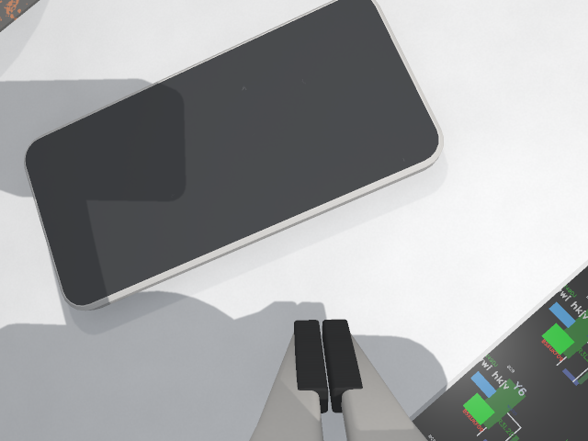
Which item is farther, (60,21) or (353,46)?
(60,21)

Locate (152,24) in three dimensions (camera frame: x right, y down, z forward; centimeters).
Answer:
(-5.9, -8.2, 18.6)

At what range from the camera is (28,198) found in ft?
0.598

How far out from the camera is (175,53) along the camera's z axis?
18.2 centimetres

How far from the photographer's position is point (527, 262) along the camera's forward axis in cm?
15.2

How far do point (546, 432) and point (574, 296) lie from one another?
0.751 ft

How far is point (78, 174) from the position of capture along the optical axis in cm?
17.2

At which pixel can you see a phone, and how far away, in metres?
(230,152), 0.164 metres

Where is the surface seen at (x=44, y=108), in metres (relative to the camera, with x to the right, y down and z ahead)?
(-0.104, -0.047, 0.187)

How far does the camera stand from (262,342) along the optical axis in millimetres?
161

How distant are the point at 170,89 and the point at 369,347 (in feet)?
0.396

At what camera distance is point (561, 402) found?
2.420 feet

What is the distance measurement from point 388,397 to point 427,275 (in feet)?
0.192

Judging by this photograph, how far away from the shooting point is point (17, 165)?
0.185 metres

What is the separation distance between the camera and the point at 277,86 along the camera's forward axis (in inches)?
6.51

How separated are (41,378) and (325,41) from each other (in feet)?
0.546
